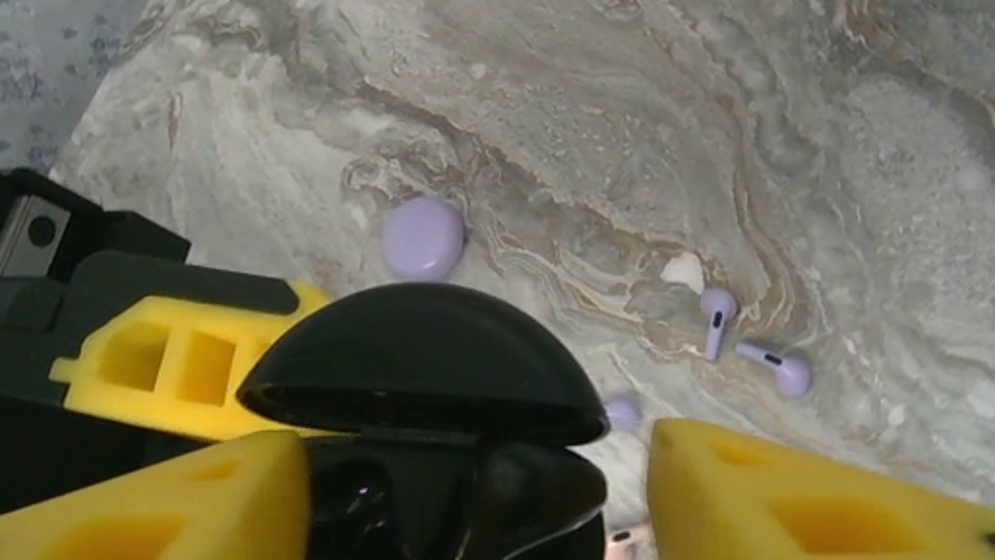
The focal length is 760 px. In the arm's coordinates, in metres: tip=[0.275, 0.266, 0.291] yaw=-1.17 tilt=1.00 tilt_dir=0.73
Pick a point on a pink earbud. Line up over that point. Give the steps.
Pink earbud: at (622, 541)
Where the gripper would land: (475, 459)
Offset right in the image: about -0.064 m, ignoring height (the point only appears right of the landing spot because of the viewpoint)
Offset up in the image: about -0.004 m
Image right, in the arm's axes = (cos(yaw), sin(yaw)) = (cos(-1.17), sin(-1.17)) = (0.390, -0.921)
Image up, in the arm's axes = (-sin(yaw), cos(yaw)) = (0.921, 0.390)
Move = offset right * image right + offset up * image up = -0.064 * (0.390, -0.921) + (-0.004) * (0.921, 0.390) = (-0.029, 0.057) m
Target = tip + move = (0.275, 0.266) + (-0.029, 0.057) = (0.246, 0.323) m
Distance to move = sqrt((-0.029)^2 + 0.057^2) = 0.064 m
Lined up before the move (within 0.02 m)? 0.064 >= 0.02, so no
